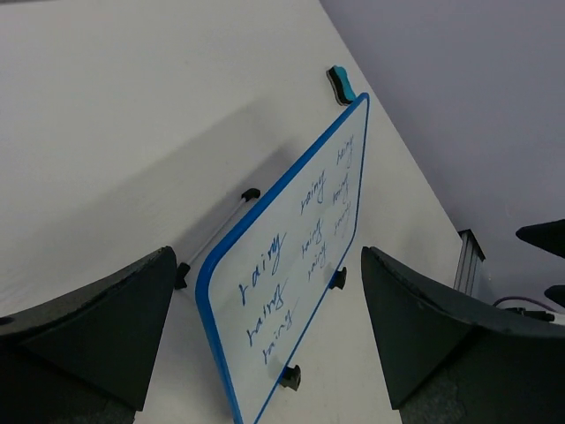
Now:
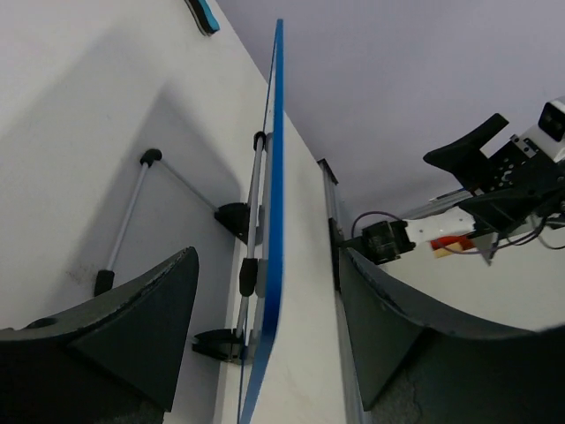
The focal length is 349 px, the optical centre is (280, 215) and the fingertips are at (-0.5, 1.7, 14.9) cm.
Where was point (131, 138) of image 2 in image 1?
[241, 179]
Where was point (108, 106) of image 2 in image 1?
[229, 155]
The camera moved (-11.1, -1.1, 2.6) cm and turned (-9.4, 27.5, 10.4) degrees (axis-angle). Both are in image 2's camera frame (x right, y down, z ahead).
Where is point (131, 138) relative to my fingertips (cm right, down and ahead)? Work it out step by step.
In image 1: (241, 179)
Lens distortion: small
Without the rotation = (241, 179) rotated by (9.4, -27.5, -10.4) degrees = (27, 132)
Shift in x = 27 - 131 = -104 px
Pixels from centre = 27 - 280 = -253 px
Depth = (focal length · move right - pixels from centre · move ahead) / shift = (349 · (-11.1) - (-253) · 2.6) / (-104) = (-3873.9 - (-657.8)) / (-104) = -3216.1 / (-104) = 30.9 cm
Right of the camera = (x - centre x) · depth / focal length = (131 - 280) · 30.9 / 349 = -13.2 cm
Down from the camera = (y - centre y) · depth / focal length = (138 - 215) · 30.9 / 349 = -6.8 cm
From the fingertips = (right, down, depth) - fingertips = (-13.2, -6.8, 30.9) - (-0.5, 1.7, 14.9) = (-12.7, -8.5, 16.0) cm
If I closed now, would that point be between the fingertips? no
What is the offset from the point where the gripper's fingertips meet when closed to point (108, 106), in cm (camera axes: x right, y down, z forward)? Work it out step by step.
In image 1: (229, 155)
Lens distortion: small
Without the rotation = (229, 155) rotated by (9.4, -27.5, -10.4) degrees = (0, 103)
Shift in x = 0 - 108 = -108 px
Pixels from centre = 0 - 280 = -280 px
Depth = (focal length · move right - pixels from centre · move ahead) / shift = (349 · (-11.1) - (-280) · 2.6) / (-108) = (-3873.9 - (-728)) / (-108) = -3145.9 / (-108) = 29.1 cm
Right of the camera ≈ -14.6 cm
Down from the camera ≈ -9.2 cm
From the fingertips = (right, down, depth) - fingertips = (-14.6, -9.2, 29.1) - (-0.5, 1.7, 14.9) = (-14.1, -10.9, 14.2) cm
If I closed now, would that point be between the fingertips? no
